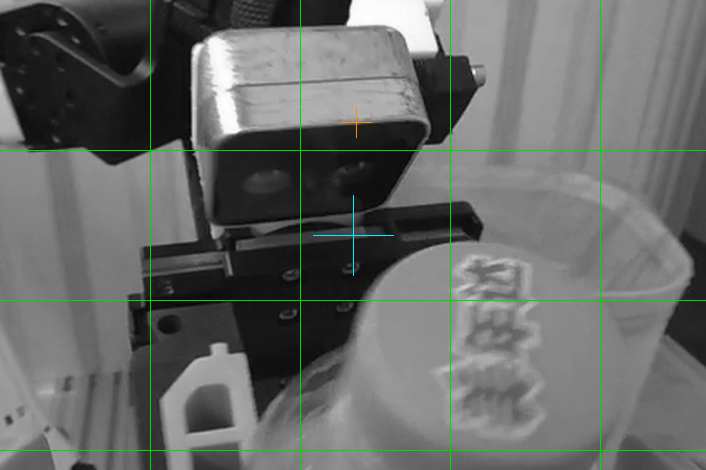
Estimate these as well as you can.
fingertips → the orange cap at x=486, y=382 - 1.4 inches
